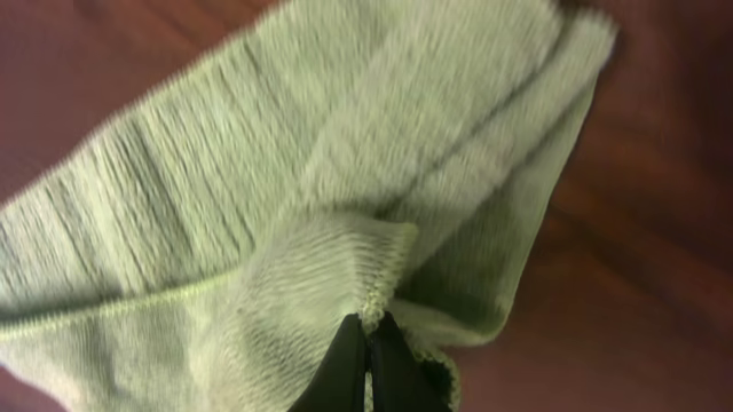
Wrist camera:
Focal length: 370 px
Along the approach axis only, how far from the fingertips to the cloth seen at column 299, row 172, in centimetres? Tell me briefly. Around 7.7 cm forward.
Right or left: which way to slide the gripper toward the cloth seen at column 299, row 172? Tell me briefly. From what I can see, left.
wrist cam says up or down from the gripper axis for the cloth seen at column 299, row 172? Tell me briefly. I'd say up.
